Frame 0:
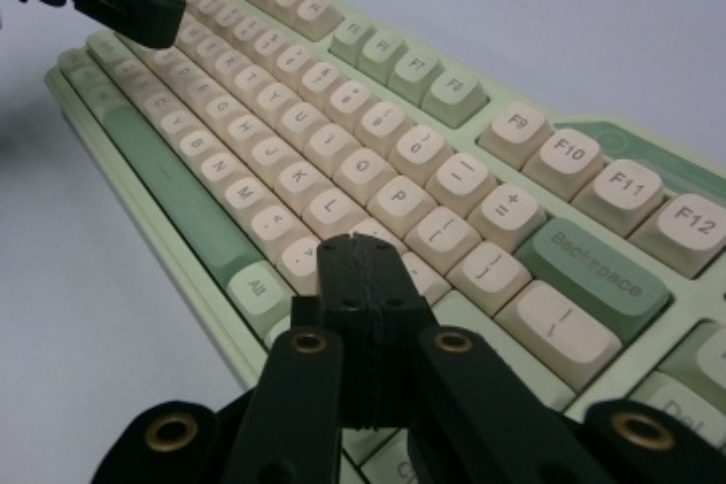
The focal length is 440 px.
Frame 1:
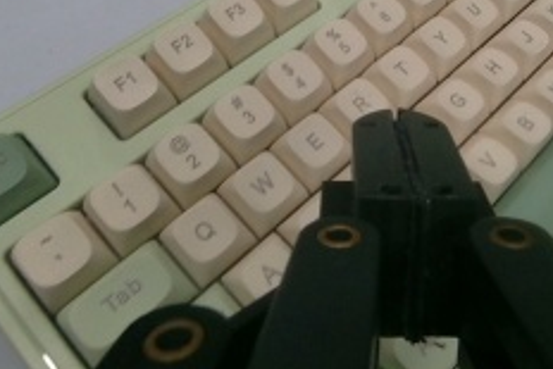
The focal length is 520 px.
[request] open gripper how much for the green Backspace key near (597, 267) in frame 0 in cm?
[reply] 1.8 centimeters.
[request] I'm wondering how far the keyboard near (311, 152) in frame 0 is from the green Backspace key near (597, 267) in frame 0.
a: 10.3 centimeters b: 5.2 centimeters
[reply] a
